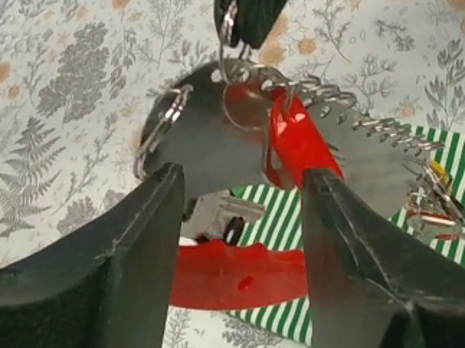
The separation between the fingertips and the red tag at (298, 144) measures 26 millimetres.
